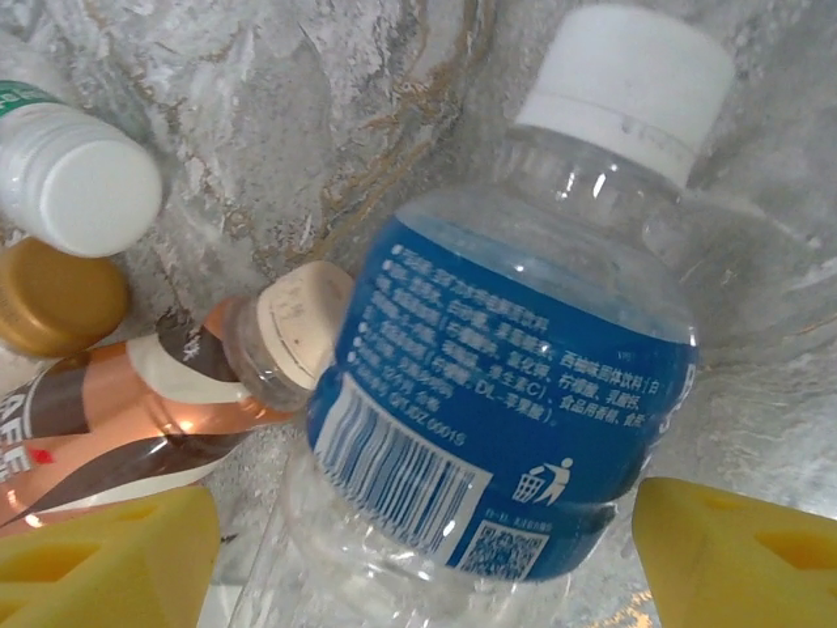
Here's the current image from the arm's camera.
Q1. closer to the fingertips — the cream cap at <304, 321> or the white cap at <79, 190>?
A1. the cream cap

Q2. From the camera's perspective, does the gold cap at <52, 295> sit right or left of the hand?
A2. left

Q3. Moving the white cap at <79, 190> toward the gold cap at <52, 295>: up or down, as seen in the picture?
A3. down

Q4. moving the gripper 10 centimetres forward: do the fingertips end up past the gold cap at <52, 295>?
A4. yes

